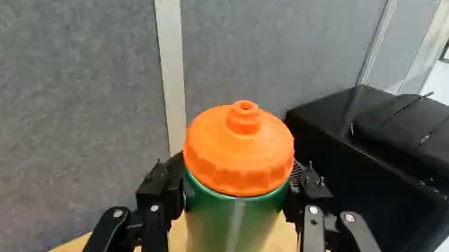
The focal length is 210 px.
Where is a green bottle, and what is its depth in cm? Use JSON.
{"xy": [238, 146], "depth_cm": 11.7}
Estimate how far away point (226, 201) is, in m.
0.119
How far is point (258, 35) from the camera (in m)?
0.472
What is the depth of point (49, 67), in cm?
28.0
